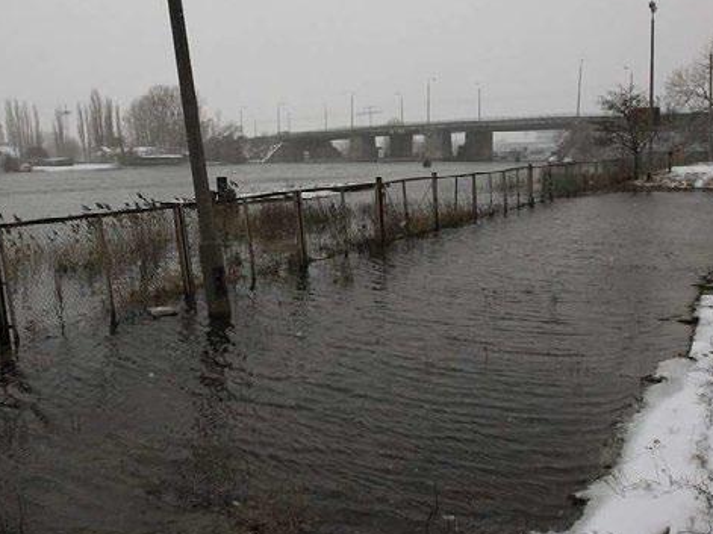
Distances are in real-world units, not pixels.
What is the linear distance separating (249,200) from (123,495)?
8.33 metres

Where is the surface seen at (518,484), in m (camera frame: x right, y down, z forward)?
(1.10, 1.49, 4.50)

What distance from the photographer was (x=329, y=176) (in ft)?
237

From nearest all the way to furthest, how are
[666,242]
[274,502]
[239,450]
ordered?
[274,502] → [239,450] → [666,242]

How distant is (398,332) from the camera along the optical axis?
8215mm

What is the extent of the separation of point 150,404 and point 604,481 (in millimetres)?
3888

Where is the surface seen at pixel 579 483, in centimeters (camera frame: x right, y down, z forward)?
(151, 148, 453)

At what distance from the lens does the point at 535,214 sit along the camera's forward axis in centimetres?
2207

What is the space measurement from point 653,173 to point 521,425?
118 ft

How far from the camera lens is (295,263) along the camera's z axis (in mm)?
12769

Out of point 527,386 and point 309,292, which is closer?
point 527,386

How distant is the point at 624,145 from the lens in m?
36.0

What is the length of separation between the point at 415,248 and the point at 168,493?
1104cm

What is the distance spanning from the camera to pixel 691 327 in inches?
318

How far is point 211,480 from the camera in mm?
4494

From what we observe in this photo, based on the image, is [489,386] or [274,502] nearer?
[274,502]

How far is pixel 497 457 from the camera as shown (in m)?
4.89

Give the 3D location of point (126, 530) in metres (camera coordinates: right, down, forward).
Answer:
(-1.44, 1.65, 3.91)

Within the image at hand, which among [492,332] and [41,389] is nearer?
[41,389]

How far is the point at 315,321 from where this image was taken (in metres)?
8.82

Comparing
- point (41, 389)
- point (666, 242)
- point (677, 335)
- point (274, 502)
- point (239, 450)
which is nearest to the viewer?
point (274, 502)

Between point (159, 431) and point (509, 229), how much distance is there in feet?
47.2

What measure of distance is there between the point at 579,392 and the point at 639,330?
2411 mm
